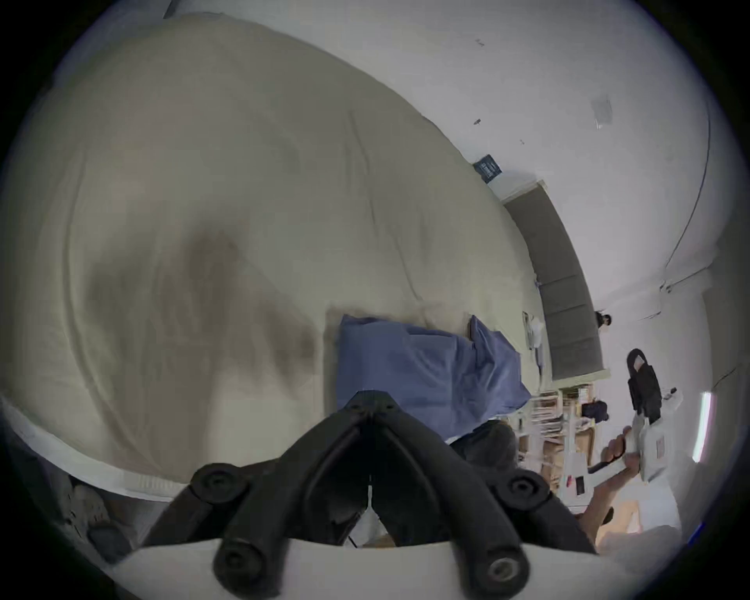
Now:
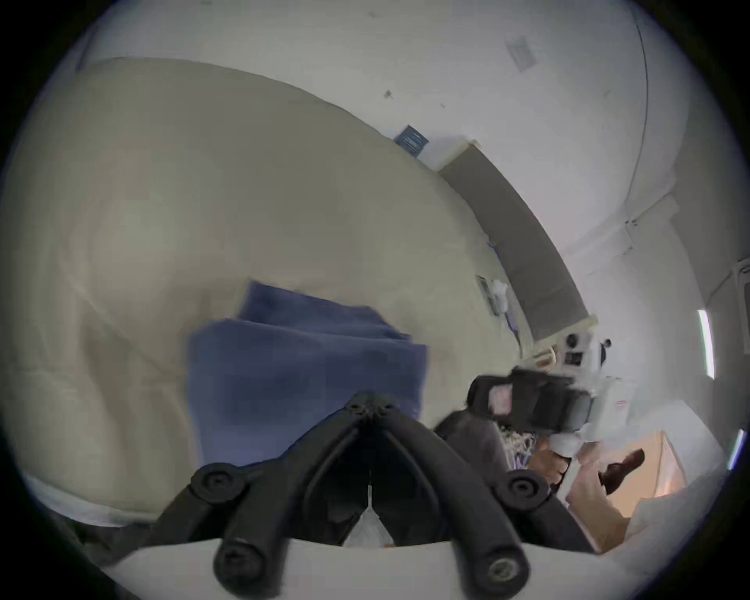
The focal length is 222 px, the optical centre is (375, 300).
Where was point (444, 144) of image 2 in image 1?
[515, 178]
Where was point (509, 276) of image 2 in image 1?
[545, 317]
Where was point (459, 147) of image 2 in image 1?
[527, 185]
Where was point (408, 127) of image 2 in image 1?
[488, 156]
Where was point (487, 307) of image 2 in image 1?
[525, 341]
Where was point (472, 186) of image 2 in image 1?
[531, 224]
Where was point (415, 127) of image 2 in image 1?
[494, 157]
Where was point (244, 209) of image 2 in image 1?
[398, 224]
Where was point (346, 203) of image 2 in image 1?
[453, 232]
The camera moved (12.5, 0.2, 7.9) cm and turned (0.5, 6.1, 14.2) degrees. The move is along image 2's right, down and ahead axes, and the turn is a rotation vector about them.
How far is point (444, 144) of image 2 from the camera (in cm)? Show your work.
Same point in image 1: (515, 178)
Lens distortion: too large to triangulate
Estimated depth: about 110.2 cm
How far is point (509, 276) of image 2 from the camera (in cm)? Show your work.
Same point in image 1: (545, 317)
Lens distortion: too large to triangulate
Estimated depth: about 88.6 cm
